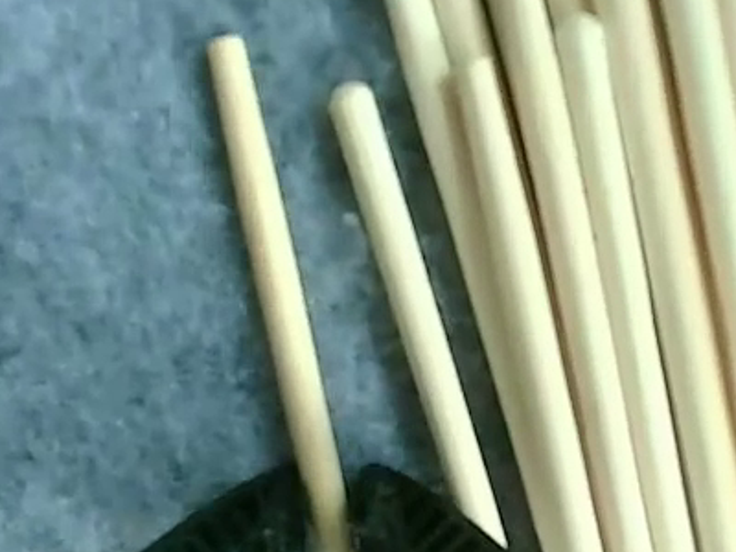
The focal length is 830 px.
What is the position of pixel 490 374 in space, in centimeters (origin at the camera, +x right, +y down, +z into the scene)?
(1.6, 1.3, 10.8)

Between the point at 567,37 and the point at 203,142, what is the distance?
0.044 m

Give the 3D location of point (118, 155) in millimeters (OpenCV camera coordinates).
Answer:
(-30, -14, 101)

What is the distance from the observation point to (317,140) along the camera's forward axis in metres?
0.101

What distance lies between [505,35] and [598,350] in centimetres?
4.0

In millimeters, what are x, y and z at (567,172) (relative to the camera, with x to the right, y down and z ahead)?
(24, -12, 100)

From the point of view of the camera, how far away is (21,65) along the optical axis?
9.8 cm

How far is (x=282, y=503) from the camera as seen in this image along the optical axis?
106mm

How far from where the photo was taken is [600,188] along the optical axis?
0.329 ft

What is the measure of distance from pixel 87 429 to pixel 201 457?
16mm

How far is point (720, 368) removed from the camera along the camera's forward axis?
0.350 feet

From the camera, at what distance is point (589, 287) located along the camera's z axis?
103 millimetres

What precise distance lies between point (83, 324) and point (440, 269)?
46 mm

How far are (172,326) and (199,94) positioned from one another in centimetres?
2.9

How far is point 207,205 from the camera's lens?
0.103 m

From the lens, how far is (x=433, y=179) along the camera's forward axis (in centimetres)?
10.3

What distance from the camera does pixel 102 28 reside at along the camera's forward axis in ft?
0.320

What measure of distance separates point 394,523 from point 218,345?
3.2 cm
